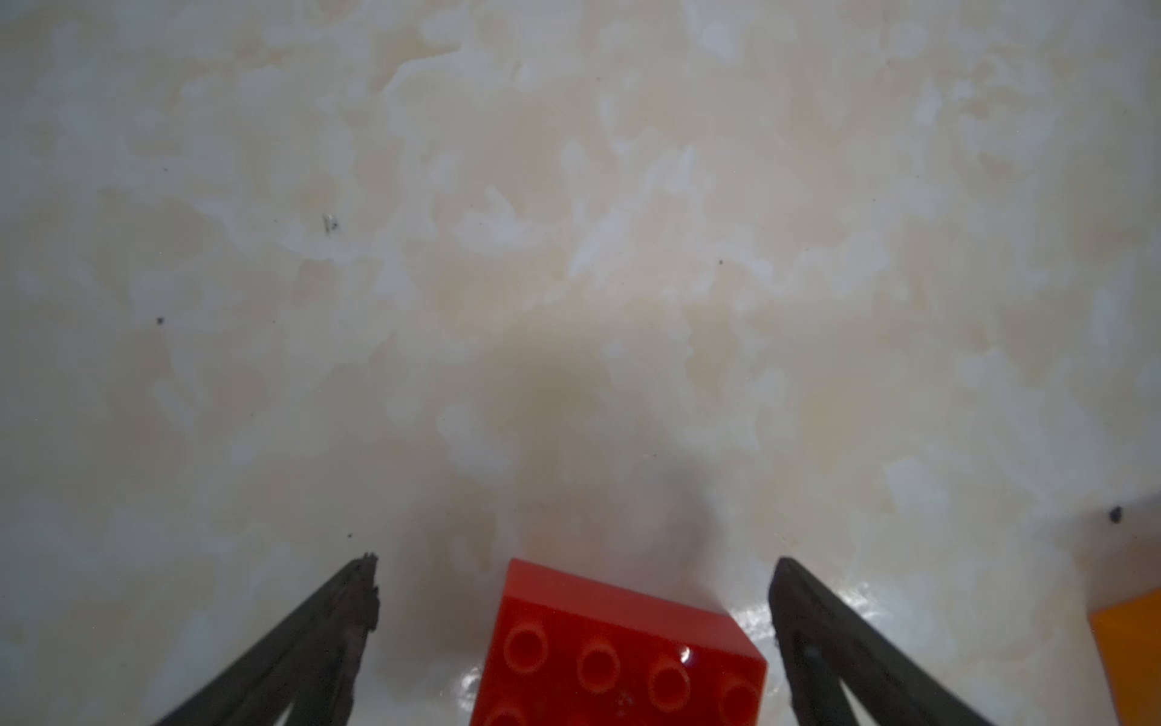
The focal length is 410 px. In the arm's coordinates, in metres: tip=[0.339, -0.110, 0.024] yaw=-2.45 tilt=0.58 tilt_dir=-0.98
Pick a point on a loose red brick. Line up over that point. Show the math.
Loose red brick: at (615, 654)
Where the gripper would land: (575, 582)
Offset right in the picture: about 0.009 m
Offset up in the picture: about -0.011 m
Picture right, in the arm's axes = (cos(yaw), sin(yaw)) = (cos(-2.45), sin(-2.45)) = (-0.770, -0.638)
Picture up, in the arm's axes = (-sin(yaw), cos(yaw)) = (0.638, -0.770)
Move = offset right * picture right + offset up * picture up = 0.009 * (-0.770, -0.638) + (-0.011) * (0.638, -0.770) = (-0.014, 0.003) m
Target = tip + move = (0.339, -0.110) + (-0.014, 0.003) = (0.325, -0.107) m
Length of the move = sqrt((-0.014)^2 + 0.003^2) = 0.014 m
Lined up before the move (within 0.02 m)? 0.014 < 0.02, so yes
